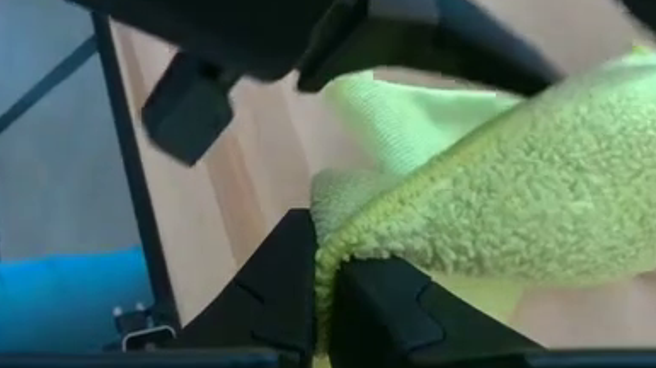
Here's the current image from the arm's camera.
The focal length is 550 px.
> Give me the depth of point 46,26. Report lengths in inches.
74.4 in.
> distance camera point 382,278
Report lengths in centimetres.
7.8 cm.
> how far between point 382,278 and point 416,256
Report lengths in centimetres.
2.0 cm.
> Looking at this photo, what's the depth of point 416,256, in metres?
0.097 m.
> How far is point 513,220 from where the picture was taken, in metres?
0.105 m.
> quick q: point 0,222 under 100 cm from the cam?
No.
